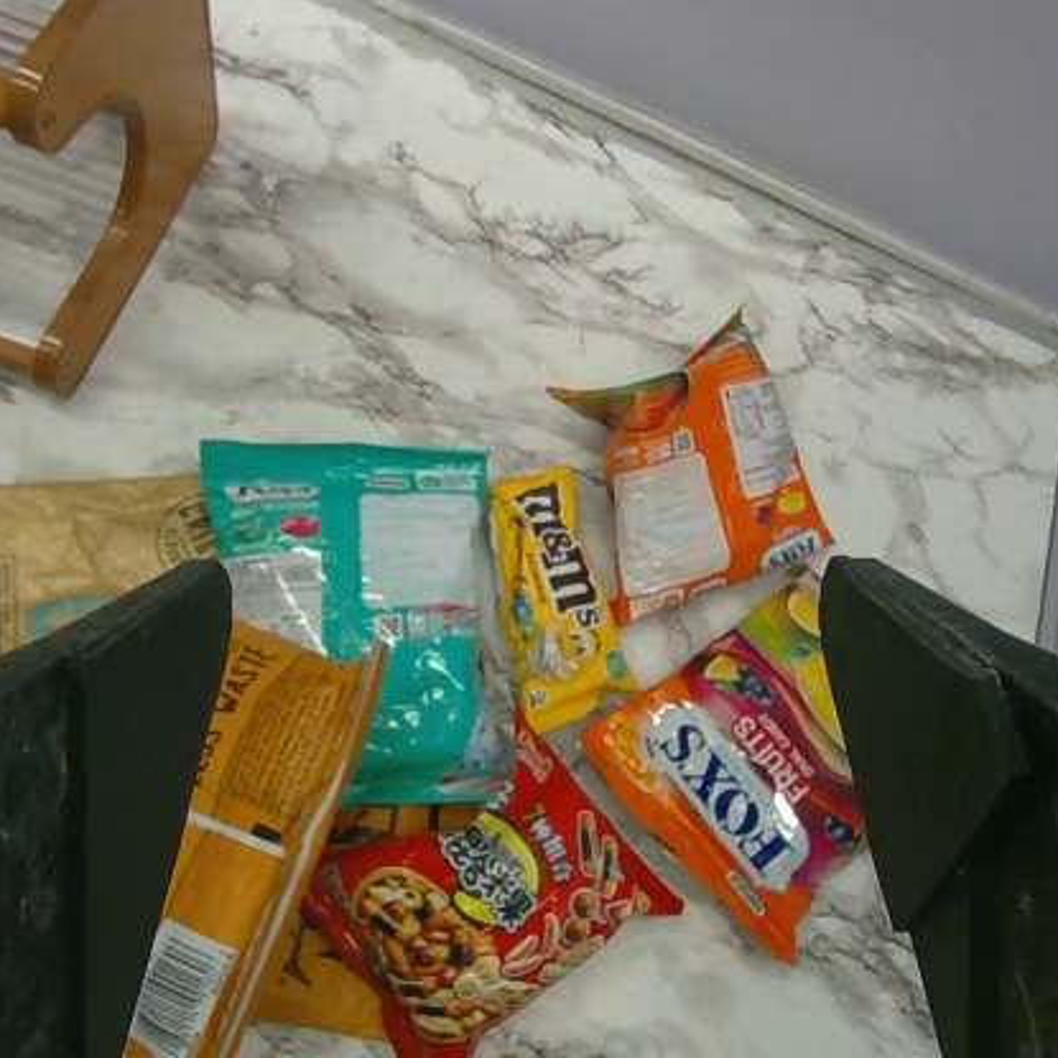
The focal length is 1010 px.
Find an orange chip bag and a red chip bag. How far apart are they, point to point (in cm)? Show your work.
Orange chip bag: pixel (710, 490), depth ~ 51.6 cm
Red chip bag: pixel (467, 919), depth ~ 39.5 cm
Gap across the image ~ 19.9 cm
Depth gap = 51.6 - 39.5 = 12.1 cm
Distance = sqrt(gap across the image**2 + depth gap**2) = sqrt(19.9**2 + 12.1**2) = 23.3 cm
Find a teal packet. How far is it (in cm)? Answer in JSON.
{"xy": [347, 541], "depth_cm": 46.5}
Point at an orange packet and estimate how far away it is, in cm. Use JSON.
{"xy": [286, 740], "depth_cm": 37.9}
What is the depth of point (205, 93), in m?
0.528
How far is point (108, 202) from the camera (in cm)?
54.4
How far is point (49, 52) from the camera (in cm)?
37.0
